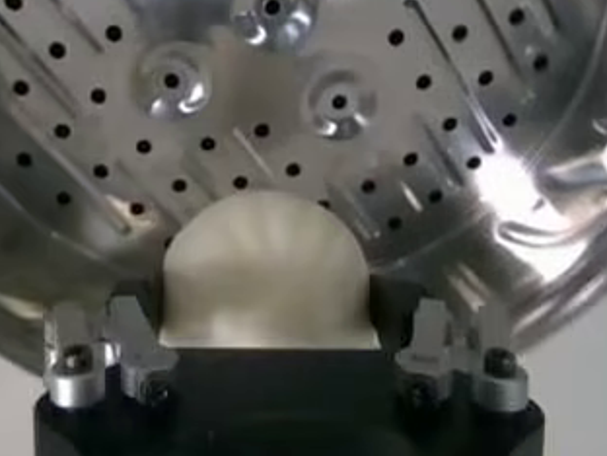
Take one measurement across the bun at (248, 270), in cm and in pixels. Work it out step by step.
Physical span: about 7.3 cm
Opposite edges: (164, 270), (368, 270)
Span in pixels = 368 - 164 = 204 px
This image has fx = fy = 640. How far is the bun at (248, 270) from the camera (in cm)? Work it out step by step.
Distance = focal length * physical span / span in pixels = 640 * 7.3 / 204 = 22.9 cm
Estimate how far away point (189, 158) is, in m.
0.284
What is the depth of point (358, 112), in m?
0.275
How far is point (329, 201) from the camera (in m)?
0.295
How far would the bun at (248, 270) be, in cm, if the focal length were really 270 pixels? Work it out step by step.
Distance = focal length * physical span / span in pixels = 270 * 7.3 / 204 = 9.7 cm
